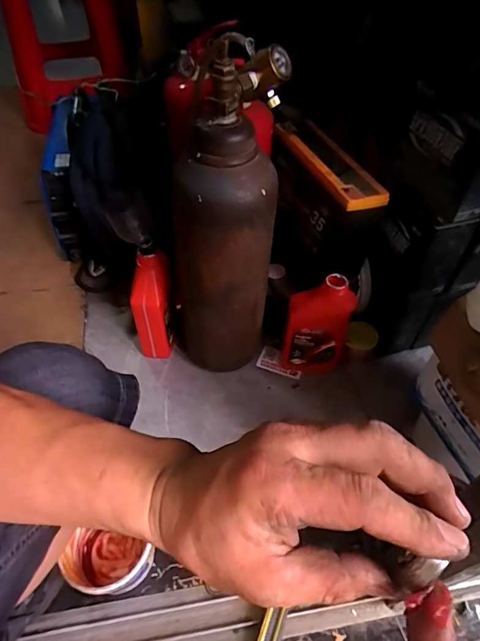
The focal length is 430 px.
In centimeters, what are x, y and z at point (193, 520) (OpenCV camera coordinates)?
(-2.4, 10.2, 21.8)

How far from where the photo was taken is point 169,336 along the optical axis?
840mm

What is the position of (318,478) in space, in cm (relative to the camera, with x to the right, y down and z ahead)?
(3.5, 7.1, 19.3)

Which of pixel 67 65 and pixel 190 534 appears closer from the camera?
pixel 190 534

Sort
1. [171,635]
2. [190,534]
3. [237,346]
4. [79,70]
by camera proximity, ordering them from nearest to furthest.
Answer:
[190,534] < [171,635] < [237,346] < [79,70]

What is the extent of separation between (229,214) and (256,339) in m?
0.30

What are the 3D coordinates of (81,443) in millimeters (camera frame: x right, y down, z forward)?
(-99, 76, 265)

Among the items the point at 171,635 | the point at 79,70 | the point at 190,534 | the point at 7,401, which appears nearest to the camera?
the point at 190,534

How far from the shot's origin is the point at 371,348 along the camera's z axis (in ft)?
2.69

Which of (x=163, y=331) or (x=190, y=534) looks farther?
(x=163, y=331)

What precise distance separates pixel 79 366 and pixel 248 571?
0.23m

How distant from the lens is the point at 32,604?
1.793 ft

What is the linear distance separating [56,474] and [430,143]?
2.074 ft

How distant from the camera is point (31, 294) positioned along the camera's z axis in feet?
3.14

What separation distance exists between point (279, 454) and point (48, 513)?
15.7cm

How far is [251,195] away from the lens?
54.4 cm

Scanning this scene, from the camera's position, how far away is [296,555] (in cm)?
20.9

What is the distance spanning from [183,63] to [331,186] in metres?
0.35

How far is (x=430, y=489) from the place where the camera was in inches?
8.16

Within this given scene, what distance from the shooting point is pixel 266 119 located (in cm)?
69.6

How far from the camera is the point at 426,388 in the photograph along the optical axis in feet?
1.99

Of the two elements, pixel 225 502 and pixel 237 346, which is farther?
pixel 237 346

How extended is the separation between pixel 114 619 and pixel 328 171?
2.364 feet
